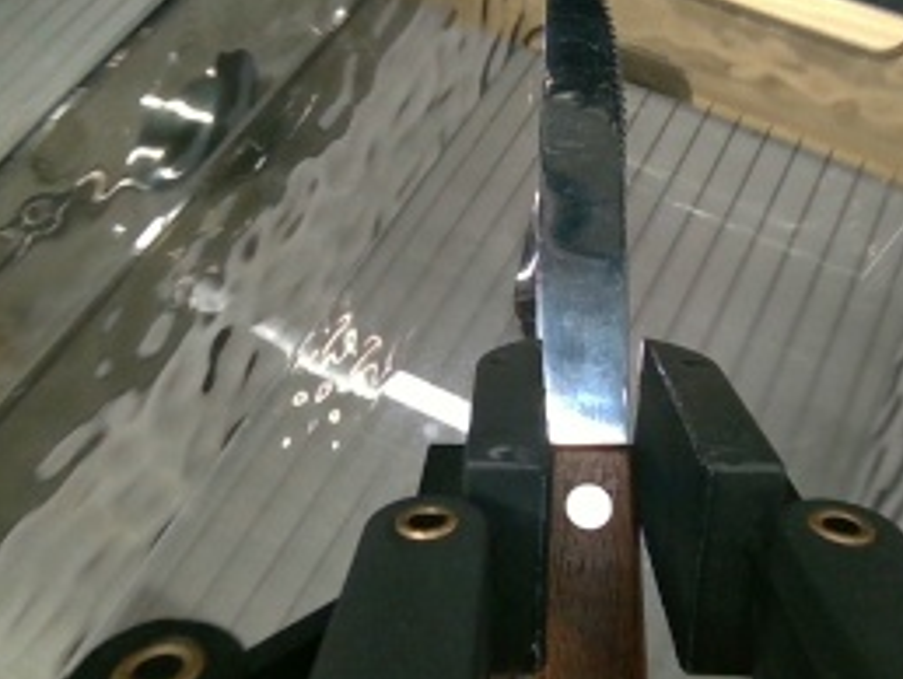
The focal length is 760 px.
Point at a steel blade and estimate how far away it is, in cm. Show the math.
Pixel: (579, 229)
Edges: (540, 190), (621, 190)
Apparent span = 621 - 540 = 81 px
Actual span ≈ 1.1 cm
Depth = focal length * actual span / apparent span = 760 * 1.1 / 81 = 10.3 cm
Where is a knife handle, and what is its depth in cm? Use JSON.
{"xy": [593, 677], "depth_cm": 7.5}
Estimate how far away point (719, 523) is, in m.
0.072
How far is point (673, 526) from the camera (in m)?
0.080
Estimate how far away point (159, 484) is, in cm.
19.9
